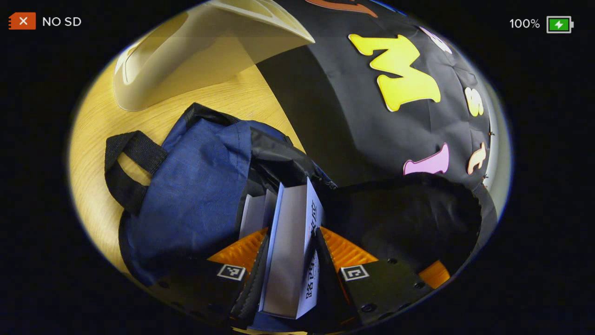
Q: Find the depth of the pale book at column 286, row 246.
[a] 3cm
[b] 6cm
[c] 11cm
A: c
Q: Which is the closer of the two, the spot at column 220, row 255 or the spot at column 317, row 130?
[a] the spot at column 220, row 255
[b] the spot at column 317, row 130
A: a
Q: I'd like the distance from the camera to the spot at column 257, row 256.
[a] 4cm
[b] 8cm
A: b
Q: From where this photo was taken, how far away is the spot at column 279, row 243?
[a] 20cm
[b] 6cm
[c] 11cm
A: c
Q: Distance of the spot at column 340, row 266 from the lens?
[a] 7cm
[b] 34cm
[c] 3cm
[d] 16cm
A: a
